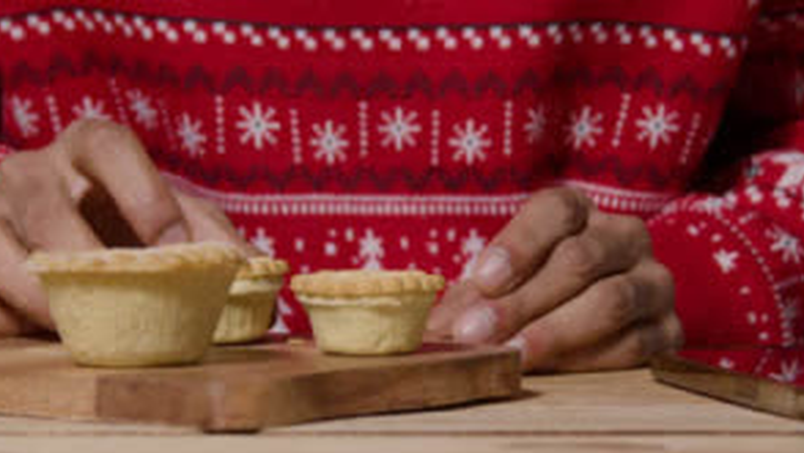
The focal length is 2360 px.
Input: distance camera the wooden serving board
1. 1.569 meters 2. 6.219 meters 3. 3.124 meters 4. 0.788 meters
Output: 4. 0.788 meters
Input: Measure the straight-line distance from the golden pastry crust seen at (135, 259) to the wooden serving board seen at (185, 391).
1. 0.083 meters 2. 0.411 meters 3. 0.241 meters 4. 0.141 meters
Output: 1. 0.083 meters
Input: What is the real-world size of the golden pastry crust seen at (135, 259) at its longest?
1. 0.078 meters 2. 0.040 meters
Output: 1. 0.078 meters
